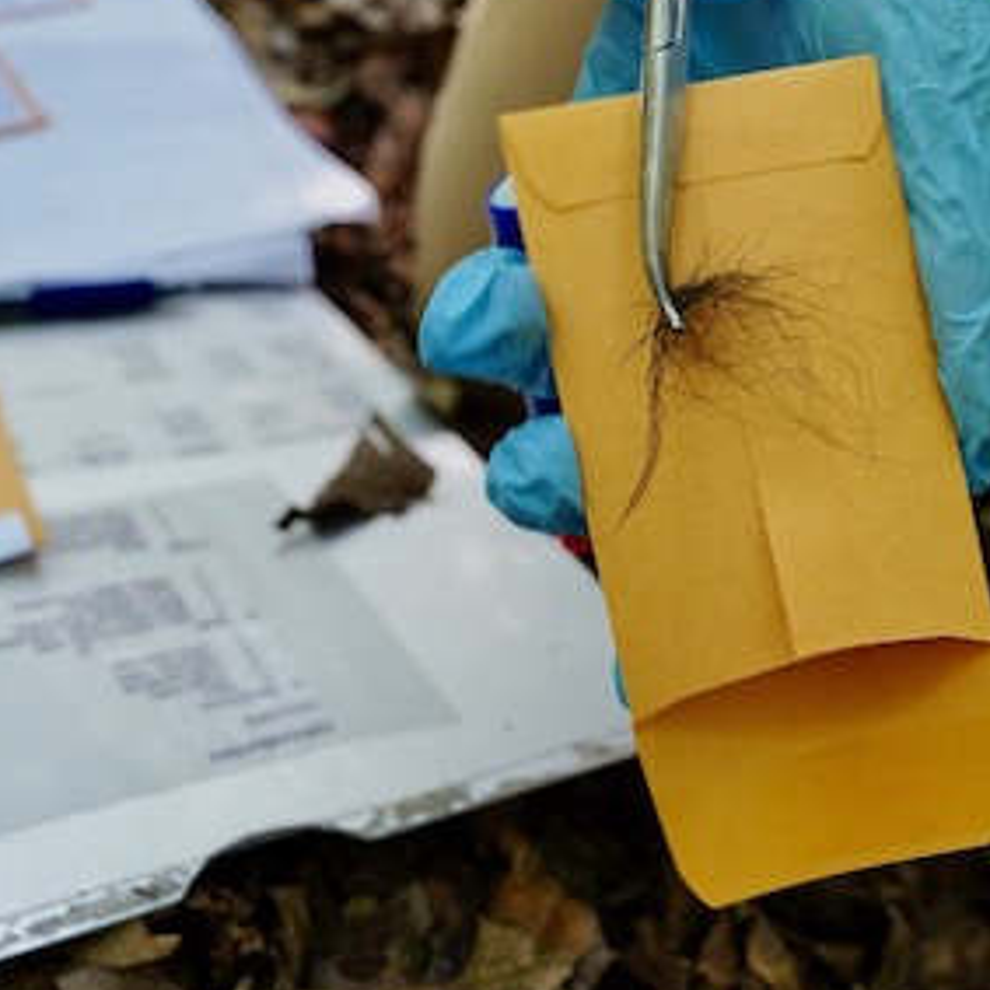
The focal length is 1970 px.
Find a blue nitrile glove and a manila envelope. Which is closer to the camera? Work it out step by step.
Blue nitrile glove: pixel (830, 1), depth ≈ 37.2 cm
Manila envelope: pixel (774, 484), depth ≈ 32.5 cm
Comparison: 32.5 < 37.2
Answer: manila envelope
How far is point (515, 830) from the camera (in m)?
0.438
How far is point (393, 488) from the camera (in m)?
0.499
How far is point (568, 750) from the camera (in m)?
0.441
